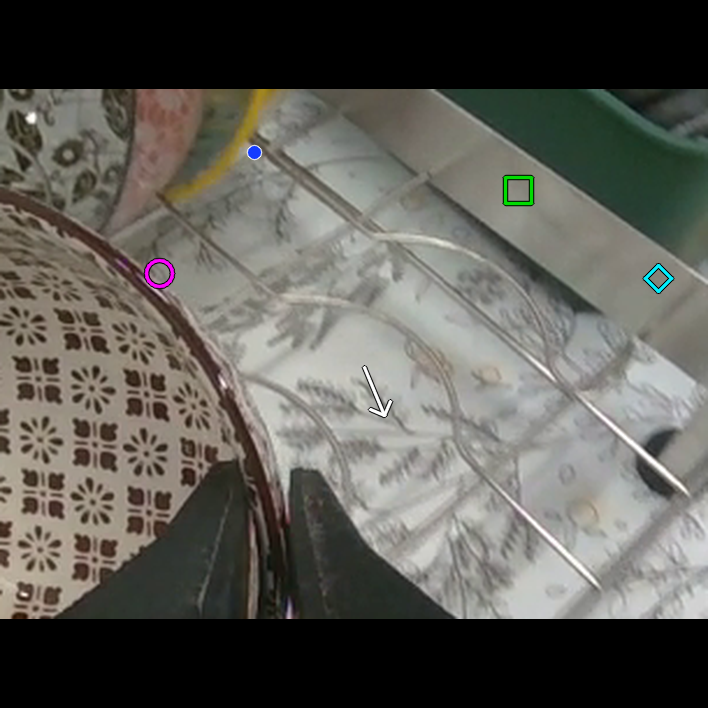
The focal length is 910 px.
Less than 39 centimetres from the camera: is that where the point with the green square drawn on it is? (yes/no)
Yes
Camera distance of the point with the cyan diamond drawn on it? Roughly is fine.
25 centimetres
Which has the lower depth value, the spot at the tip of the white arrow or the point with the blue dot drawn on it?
The spot at the tip of the white arrow
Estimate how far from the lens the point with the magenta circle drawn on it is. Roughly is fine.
31 centimetres
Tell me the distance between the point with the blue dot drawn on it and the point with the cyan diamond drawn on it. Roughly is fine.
17 centimetres
